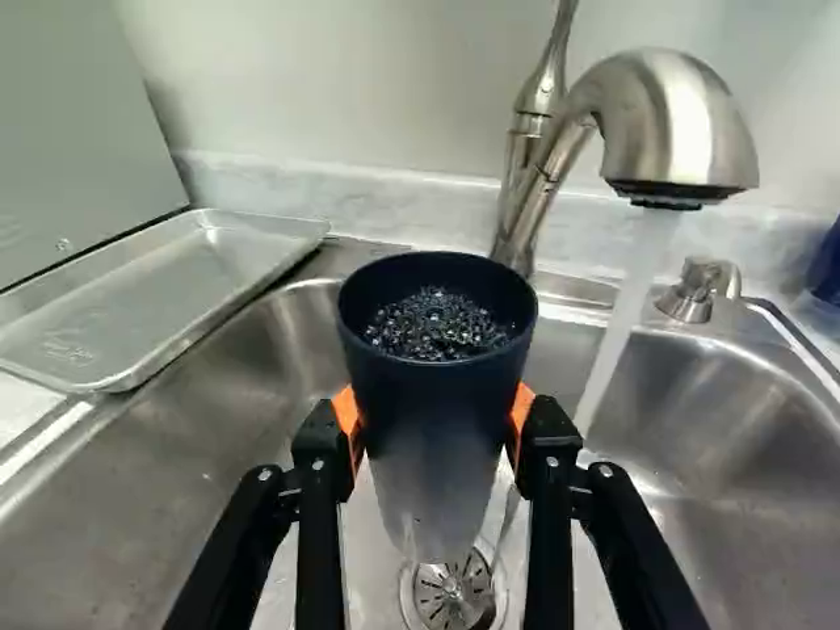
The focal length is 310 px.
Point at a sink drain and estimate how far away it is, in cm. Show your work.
Position in the image: (453, 596)
Endpoints: (400, 584), (504, 584)
Apparent size = 504 - 400 = 104 px
Real size ≈ 10.7 cm
Distance from the camera = focal length · real size / apparent size = 310 · 10.7 / 104 = 31.9 cm
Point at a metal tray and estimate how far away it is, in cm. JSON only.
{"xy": [103, 320], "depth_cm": 31.4}
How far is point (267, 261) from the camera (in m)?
0.41
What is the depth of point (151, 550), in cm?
24.0
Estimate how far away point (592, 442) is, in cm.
39.1
